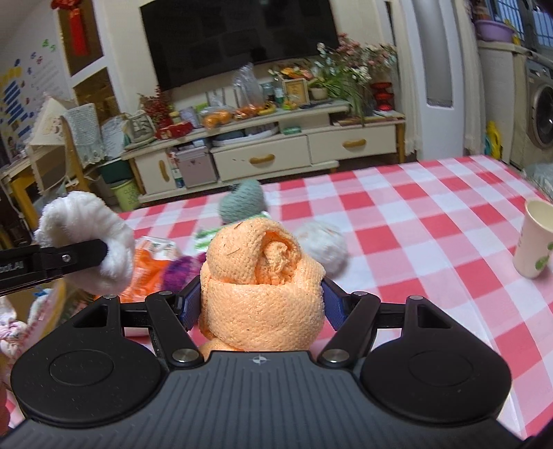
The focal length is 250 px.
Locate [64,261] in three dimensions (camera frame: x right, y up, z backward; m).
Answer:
(-0.122, -0.026, -0.124)

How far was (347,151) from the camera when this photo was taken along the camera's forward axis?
1277mm

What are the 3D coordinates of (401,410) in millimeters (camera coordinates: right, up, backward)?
(29, -40, -37)

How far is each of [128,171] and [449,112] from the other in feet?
6.207

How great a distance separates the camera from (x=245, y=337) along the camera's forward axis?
0.322 feet

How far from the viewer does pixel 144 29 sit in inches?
45.76

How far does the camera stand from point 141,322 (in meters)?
0.082

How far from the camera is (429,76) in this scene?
0.965 meters

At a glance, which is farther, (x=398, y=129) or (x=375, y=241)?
(x=398, y=129)

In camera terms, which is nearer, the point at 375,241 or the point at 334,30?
the point at 375,241

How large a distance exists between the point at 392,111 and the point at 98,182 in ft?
6.484

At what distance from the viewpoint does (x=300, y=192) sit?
43.6 cm

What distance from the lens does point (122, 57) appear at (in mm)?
1296

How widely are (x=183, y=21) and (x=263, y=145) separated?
0.934 metres

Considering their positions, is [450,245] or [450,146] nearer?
[450,245]

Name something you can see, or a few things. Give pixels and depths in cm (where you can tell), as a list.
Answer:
- rolled orange cloth [263, 269]: 11.3 cm
- grey plush [242, 202]: 37.7 cm
- paper cup [536, 238]
- white fluffy ball [323, 242]: 24.1 cm

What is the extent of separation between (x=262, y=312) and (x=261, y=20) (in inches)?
61.16

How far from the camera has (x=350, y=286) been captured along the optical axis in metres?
0.243
